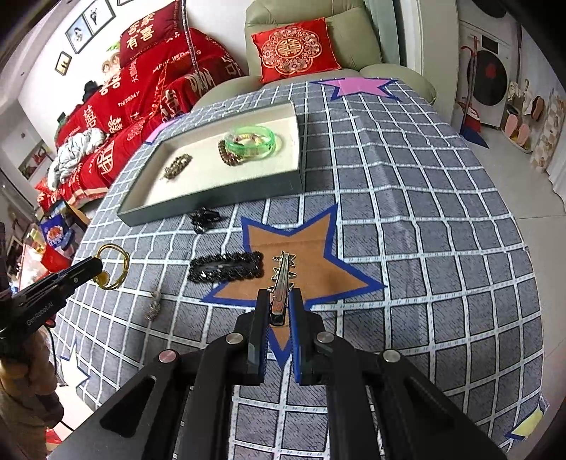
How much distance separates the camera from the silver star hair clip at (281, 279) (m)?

0.136 metres

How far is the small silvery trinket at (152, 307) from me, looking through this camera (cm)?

20.9 centimetres

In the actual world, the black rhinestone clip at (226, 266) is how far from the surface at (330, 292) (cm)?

10.2 centimetres

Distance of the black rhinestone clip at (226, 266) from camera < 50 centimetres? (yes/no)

Yes

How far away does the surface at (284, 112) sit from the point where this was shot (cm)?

34.4 centimetres

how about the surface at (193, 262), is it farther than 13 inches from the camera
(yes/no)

No

